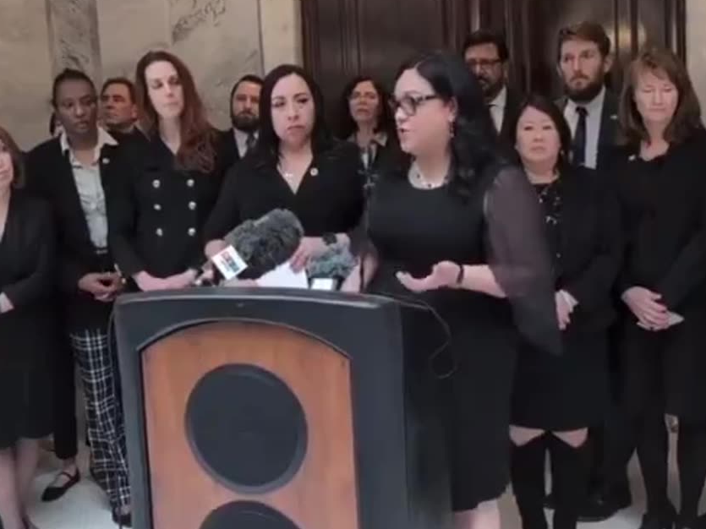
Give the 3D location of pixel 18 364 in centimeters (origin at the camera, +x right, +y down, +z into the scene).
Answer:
(-105, 31, 335)

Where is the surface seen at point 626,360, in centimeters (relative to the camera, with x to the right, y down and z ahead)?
(81, 28, 321)

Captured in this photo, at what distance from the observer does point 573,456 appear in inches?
121

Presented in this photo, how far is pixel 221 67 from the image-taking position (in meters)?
5.41

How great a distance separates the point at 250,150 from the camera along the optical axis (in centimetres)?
318

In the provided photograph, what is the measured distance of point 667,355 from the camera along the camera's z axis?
3120 millimetres

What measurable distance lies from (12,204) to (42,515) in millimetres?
1208

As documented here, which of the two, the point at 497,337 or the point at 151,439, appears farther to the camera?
the point at 497,337

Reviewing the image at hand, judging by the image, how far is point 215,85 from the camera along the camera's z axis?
5420mm

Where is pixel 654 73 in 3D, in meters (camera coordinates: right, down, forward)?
(0.84, -0.53, 3.02)

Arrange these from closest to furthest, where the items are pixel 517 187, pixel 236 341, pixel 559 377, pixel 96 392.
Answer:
1. pixel 236 341
2. pixel 517 187
3. pixel 559 377
4. pixel 96 392

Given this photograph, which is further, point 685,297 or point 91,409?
point 91,409

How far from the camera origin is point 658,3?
4.73 m

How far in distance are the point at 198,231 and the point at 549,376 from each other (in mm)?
1193

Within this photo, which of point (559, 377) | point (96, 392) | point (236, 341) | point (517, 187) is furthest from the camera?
point (96, 392)

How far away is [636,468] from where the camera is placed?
4.08 m

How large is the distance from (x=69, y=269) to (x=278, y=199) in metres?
0.92

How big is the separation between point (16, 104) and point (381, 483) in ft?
14.0

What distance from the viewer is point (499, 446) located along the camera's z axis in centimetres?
239

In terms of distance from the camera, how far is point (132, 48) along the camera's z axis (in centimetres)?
561

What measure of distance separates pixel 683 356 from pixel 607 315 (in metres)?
0.24

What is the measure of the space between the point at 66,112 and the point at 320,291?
2.51m

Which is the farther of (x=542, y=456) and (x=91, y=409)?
(x=91, y=409)
